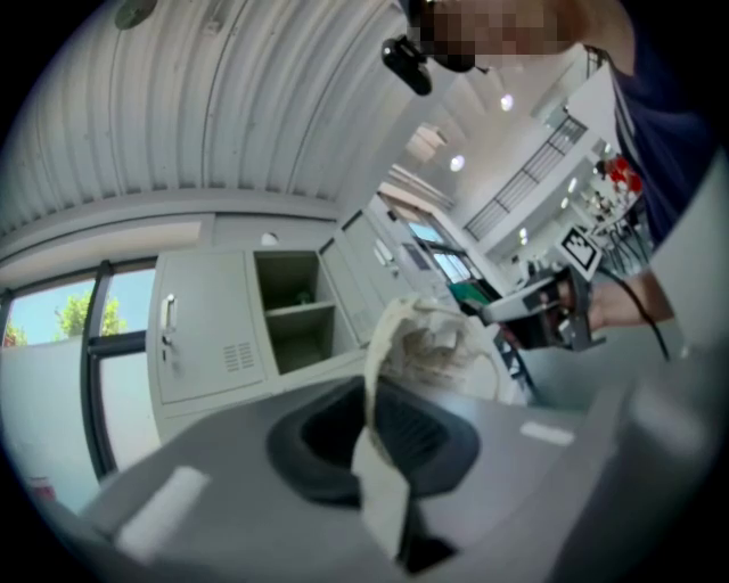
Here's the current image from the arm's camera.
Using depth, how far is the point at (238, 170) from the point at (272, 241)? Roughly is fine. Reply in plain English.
The distance is about 1.1 m.
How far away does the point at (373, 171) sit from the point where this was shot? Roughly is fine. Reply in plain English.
1.3 m or so.
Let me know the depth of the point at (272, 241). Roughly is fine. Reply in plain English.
The depth is 0.6 m.
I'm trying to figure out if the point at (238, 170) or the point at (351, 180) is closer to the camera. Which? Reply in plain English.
The point at (238, 170) is closer.
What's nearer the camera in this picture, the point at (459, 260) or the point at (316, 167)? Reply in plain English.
Going with the point at (316, 167).
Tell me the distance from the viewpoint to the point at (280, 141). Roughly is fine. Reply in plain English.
Looks like 1.0 m.
